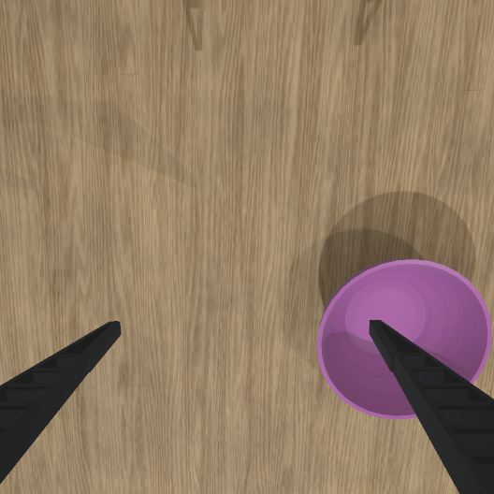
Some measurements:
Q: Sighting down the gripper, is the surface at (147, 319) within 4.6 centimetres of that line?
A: no
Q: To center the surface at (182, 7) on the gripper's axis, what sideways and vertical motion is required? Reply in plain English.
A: Move 5.0 centimetres left and 16.4 centimetres up.
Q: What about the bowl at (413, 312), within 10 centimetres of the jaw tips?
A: no
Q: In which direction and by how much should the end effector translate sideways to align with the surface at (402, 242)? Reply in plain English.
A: Close to 11.4 centimetres right.
